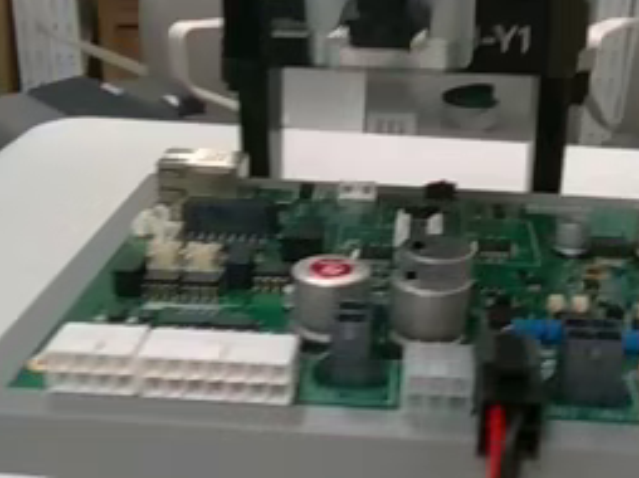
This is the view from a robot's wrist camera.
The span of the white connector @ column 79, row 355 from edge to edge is 1.9 cm.
